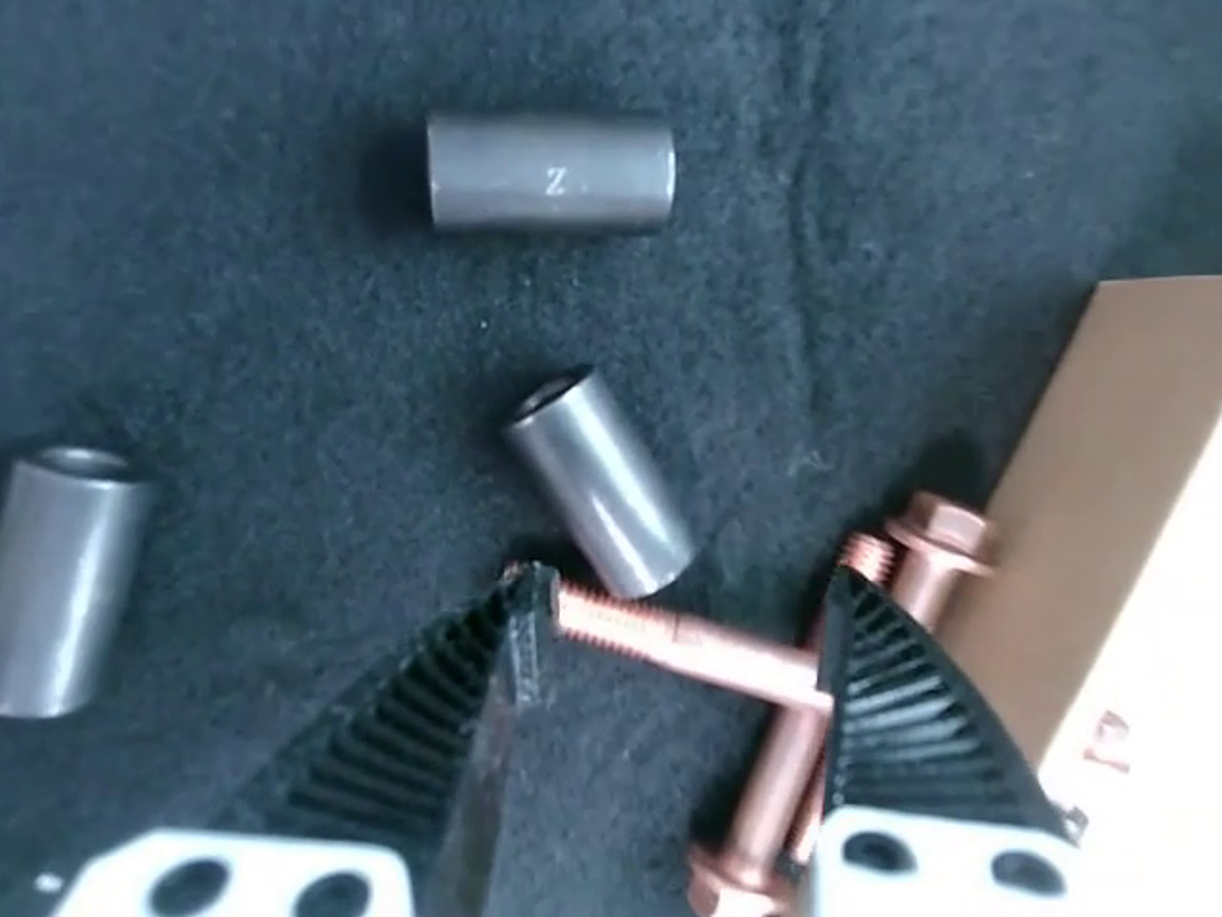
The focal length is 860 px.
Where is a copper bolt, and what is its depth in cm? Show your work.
Pixel: (669, 640)
Opposite edges: (683, 676), (700, 619)
Apparent size = √((700 − 683)² + (676 − 619)²) = 59 px
True size ≈ 1.1 cm
Depth = focal length × true size / apparent size = 860 × 1.1 / 59 = 16.0 cm
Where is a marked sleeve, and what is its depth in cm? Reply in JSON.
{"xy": [550, 172], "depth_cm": 13.4}
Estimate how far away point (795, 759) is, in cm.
17.3
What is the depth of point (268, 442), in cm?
14.5
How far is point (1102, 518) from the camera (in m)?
0.155
